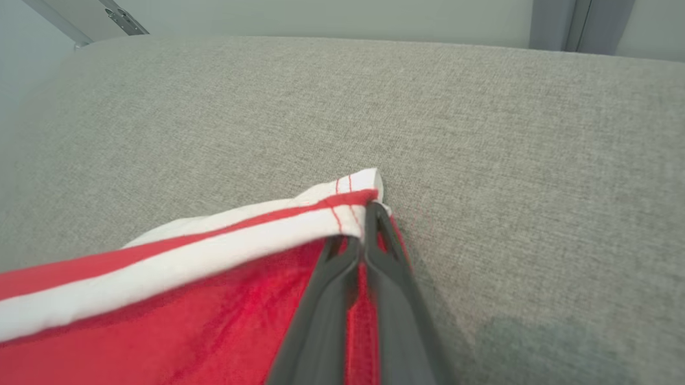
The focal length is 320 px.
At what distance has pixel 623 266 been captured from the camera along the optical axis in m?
0.088

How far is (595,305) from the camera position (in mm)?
86

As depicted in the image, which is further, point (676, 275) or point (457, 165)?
point (457, 165)

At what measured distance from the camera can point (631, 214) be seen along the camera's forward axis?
93 mm

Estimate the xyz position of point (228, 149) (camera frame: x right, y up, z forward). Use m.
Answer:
(-0.060, 0.023, 0.170)

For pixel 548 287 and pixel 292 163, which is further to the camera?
pixel 292 163

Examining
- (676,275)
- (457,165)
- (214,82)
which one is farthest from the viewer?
(214,82)

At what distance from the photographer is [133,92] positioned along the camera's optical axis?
0.783ft

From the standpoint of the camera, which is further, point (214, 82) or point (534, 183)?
point (214, 82)

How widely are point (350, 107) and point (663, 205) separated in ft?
0.399

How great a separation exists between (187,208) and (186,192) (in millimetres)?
11

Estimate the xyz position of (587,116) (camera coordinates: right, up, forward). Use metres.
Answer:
(0.089, 0.028, 0.112)

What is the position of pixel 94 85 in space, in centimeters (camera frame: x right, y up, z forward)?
(-21.0, 9.1, 26.9)

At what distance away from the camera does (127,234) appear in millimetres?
163

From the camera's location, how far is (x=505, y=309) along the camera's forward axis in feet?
0.305

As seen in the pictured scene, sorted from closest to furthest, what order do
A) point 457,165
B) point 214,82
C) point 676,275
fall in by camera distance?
point 676,275 < point 457,165 < point 214,82

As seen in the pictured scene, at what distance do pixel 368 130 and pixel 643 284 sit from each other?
10.7 cm

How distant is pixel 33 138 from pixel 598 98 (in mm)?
377

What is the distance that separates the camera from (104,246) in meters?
0.164

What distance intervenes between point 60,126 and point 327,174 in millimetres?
247

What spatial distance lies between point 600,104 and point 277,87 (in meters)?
0.153

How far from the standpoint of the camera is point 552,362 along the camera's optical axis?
8.4 centimetres

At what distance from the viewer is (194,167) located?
172mm
